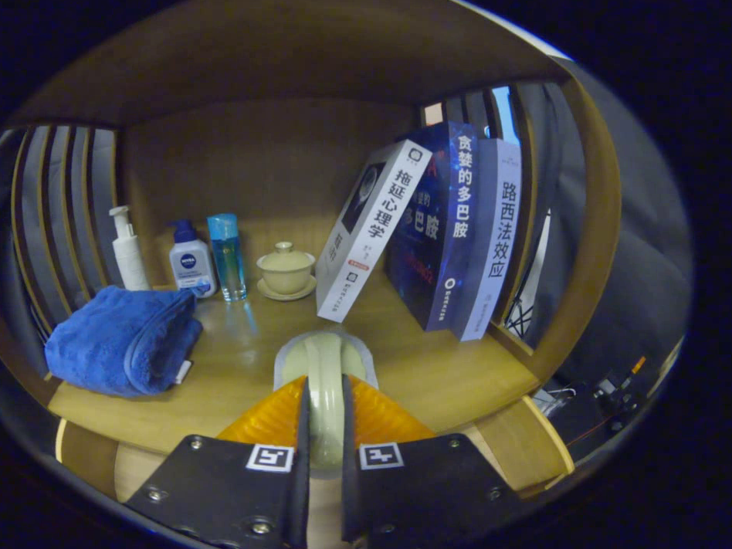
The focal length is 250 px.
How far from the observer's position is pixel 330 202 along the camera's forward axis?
1.294 feet

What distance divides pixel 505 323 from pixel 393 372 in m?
0.155

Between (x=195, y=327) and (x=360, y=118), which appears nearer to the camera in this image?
(x=195, y=327)

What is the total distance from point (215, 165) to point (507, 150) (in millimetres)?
388

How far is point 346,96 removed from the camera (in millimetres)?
313

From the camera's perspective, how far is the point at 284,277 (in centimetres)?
30.7

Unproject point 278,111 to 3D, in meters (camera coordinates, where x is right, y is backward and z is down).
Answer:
(-0.123, -0.300, -0.297)

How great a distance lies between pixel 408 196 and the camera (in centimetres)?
24.9

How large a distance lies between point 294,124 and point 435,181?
250 millimetres

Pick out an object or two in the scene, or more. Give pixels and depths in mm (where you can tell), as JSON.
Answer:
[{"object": "white pump bottle", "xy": [126, 251], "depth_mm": 230}, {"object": "blue-capped bottle", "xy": [191, 263], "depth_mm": 294}, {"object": "saucer", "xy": [276, 296], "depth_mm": 319}, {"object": "clear blue bottle", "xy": [227, 255]}, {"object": "folded blue towel", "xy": [126, 339], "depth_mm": 134}, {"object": "wooden countertop", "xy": [432, 375], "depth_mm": 216}]

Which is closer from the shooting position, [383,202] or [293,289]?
[383,202]

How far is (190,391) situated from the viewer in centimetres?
16.1

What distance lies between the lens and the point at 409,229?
32.5 cm

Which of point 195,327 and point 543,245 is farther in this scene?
point 543,245

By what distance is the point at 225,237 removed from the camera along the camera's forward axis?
0.283 meters

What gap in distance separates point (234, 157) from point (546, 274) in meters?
1.096

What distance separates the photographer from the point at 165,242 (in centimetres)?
32.3

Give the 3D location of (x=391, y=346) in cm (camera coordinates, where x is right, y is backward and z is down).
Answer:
(2.8, -25.7, 8.6)
